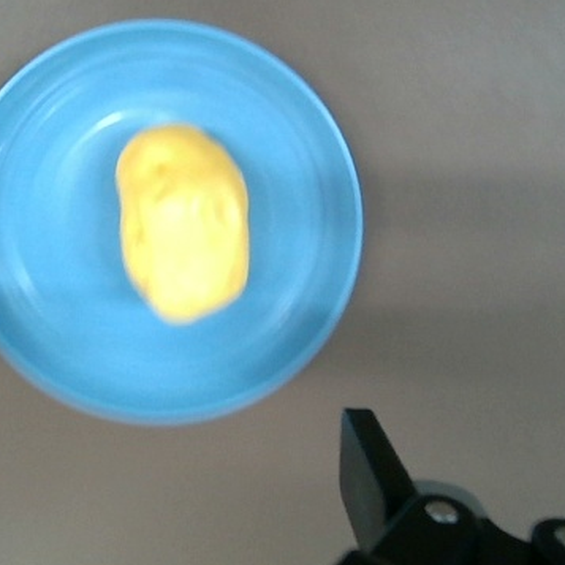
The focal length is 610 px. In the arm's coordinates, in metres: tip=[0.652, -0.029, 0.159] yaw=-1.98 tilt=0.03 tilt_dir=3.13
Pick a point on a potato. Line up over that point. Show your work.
Potato: pixel (182, 195)
Where the gripper would land: (177, 295)
Error right in the image ≈ 0.004 m
Error up in the image ≈ 0.045 m
Image right, in the arm's axes = (cos(yaw), sin(yaw)) = (cos(-1.98), sin(-1.98)) = (-0.398, -0.917)
Image up, in the arm's axes = (-sin(yaw), cos(yaw)) = (0.917, -0.398)
Move = error right × image right + error up × image up = 0.004 × (-0.398, -0.917) + 0.045 × (0.917, -0.398) = (0.040, -0.022) m
New position = tip + move = (0.652, -0.029) + (0.040, -0.022) = (0.692, -0.051) m
Length of the move = √(0.040² + (-0.022)²) = 0.046 m
Lined up before moving (within 0.02 m)? 0.046 ≥ 0.02, so no
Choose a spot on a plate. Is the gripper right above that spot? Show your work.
Plate: pixel (53, 299)
Where the gripper would land: (177, 295)
Error right in the image ≈ -0.065 m
Error up in the image ≈ -0.013 m
Image right, in the arm's axes = (cos(yaw), sin(yaw)) = (cos(-1.98), sin(-1.98)) = (-0.398, -0.917)
Image up, in the arm's axes = (-sin(yaw), cos(yaw)) = (0.917, -0.398)
Move = error right × image right + error up × image up = -0.065 × (-0.398, -0.917) + (-0.013) × (0.917, -0.398) = (0.014, 0.065) m
New position = tip + move = (0.652, -0.029) + (0.014, 0.065) = (0.666, 0.036) m
Length of the move = √(0.014² + 0.065²) = 0.066 m
Lined up (within 0.02 m)? 0.066 ≥ 0.02, so no
